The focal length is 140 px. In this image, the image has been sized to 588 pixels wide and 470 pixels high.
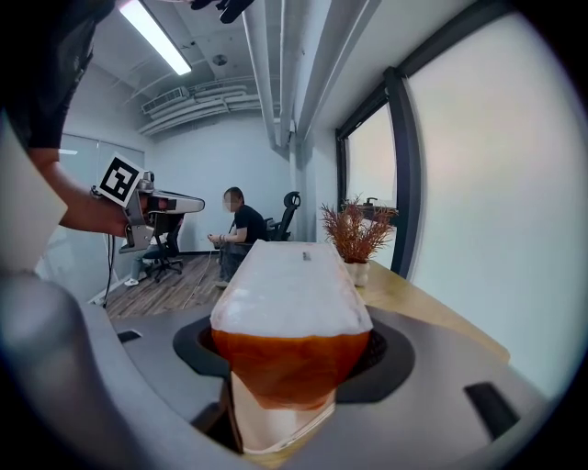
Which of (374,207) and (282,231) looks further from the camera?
(282,231)

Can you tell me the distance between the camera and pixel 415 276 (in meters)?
0.628

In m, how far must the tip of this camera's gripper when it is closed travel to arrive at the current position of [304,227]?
2.366

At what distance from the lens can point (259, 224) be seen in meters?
1.365

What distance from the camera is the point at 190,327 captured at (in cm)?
6.8

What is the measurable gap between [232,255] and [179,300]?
0.890 meters

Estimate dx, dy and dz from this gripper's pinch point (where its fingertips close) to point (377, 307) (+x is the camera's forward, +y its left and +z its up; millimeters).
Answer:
(210, -231, -140)

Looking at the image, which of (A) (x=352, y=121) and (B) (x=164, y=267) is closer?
(A) (x=352, y=121)

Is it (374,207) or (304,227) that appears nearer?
(374,207)

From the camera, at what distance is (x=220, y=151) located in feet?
7.239

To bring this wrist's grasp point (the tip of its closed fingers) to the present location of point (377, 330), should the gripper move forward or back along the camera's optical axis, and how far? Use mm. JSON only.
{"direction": "back", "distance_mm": 36}

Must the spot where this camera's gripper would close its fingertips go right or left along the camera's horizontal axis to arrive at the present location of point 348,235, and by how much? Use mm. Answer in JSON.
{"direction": "right", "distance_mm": 168}

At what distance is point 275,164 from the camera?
234.6 centimetres

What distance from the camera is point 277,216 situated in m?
2.575

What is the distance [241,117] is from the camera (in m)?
2.064

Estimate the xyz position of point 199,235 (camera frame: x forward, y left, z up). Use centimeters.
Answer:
(258.6, 194.8, -0.6)

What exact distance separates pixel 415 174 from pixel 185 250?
3.747 m

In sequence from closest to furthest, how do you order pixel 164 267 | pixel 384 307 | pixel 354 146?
pixel 384 307
pixel 354 146
pixel 164 267

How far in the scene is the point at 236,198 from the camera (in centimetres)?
124.4

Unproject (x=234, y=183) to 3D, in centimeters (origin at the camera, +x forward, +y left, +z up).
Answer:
(237.7, 108.4, 96.5)

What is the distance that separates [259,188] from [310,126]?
4.599 ft

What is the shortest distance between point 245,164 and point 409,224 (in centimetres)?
256.9

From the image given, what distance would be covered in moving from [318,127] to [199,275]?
8.282 ft

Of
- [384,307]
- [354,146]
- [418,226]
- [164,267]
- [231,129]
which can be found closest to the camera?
[384,307]

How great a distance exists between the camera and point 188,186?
2.324m

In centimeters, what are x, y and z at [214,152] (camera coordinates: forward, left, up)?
(220.6, 149.2, 156.3)

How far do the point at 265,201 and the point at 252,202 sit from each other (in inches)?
10.18
